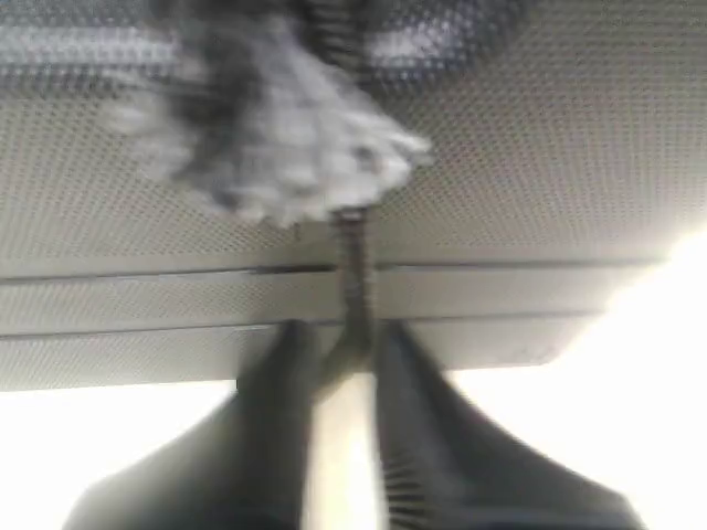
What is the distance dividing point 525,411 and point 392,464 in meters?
0.16

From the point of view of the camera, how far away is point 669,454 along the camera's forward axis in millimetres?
225

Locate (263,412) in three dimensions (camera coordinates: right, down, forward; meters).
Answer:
(-0.012, 0.024, 0.077)

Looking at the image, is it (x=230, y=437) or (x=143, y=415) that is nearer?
(x=230, y=437)

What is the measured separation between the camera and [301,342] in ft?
0.34

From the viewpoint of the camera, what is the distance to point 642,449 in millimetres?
226

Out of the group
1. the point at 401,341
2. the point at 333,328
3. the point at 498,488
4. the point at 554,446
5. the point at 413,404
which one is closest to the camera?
the point at 498,488

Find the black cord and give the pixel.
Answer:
(351, 258)

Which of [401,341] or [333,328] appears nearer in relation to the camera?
[401,341]

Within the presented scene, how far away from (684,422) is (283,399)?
21.8 cm

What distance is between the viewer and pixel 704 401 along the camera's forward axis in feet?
0.77

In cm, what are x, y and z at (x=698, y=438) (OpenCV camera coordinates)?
(14.5, 8.3, 22.8)

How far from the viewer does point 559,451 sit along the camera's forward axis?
8.85 inches

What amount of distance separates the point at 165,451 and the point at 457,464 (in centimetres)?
3.4

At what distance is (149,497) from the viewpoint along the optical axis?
0.172 feet

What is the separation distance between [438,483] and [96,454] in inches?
7.92

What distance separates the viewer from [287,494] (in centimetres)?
5.4

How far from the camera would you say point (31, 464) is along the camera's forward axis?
0.21m
